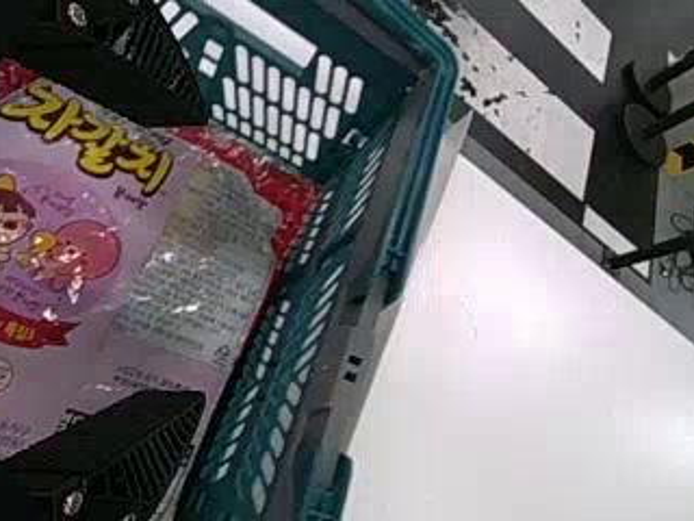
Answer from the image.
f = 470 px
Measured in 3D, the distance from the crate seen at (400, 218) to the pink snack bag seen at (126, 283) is 133 mm.
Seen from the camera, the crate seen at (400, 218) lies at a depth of 169 mm.
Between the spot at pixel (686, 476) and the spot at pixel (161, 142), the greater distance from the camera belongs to the spot at pixel (686, 476).
